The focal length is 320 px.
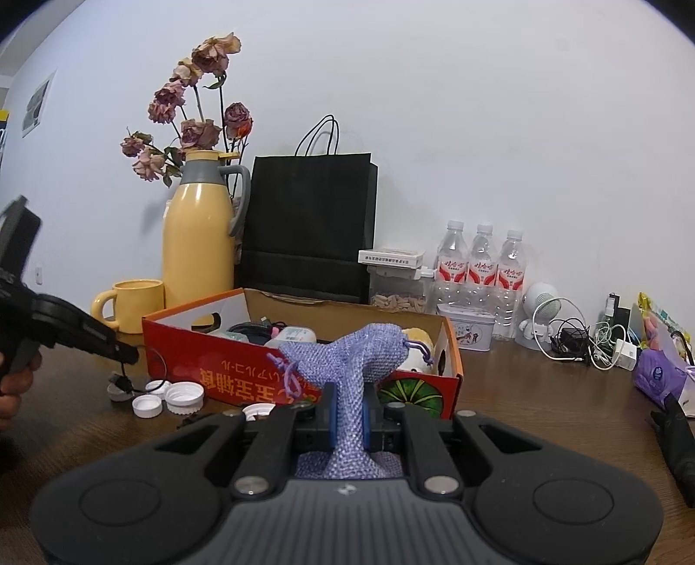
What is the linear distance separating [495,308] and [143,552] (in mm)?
655

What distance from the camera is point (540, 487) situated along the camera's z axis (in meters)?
0.048

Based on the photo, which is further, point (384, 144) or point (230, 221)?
point (384, 144)

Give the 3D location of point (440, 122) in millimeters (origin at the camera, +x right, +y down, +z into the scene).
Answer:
(197, -409, 584)

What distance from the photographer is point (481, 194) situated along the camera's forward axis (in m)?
0.601

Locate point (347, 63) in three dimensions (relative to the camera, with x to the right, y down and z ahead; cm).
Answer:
(-0.2, -58.6, 59.0)

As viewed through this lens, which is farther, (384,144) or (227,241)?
(384,144)

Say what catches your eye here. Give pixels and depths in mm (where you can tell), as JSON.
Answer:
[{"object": "open red-and-orange cardboard box", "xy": [243, 378], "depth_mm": 280}, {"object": "lilac woven drawstring pouch", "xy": [354, 370]}, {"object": "brown wooden table", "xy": [543, 404], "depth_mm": 339}]

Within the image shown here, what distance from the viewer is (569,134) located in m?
0.515

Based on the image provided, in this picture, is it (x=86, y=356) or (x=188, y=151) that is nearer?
(x=86, y=356)

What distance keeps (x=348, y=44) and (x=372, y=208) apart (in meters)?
0.454

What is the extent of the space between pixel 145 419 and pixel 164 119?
2.119 ft

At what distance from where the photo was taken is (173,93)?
44.3 centimetres

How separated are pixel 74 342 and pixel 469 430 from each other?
0.806 ft

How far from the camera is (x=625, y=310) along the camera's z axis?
1.698ft

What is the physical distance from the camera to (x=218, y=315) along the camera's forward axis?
441 mm

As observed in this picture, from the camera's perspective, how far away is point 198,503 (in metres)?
0.046

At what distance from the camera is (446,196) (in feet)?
2.032
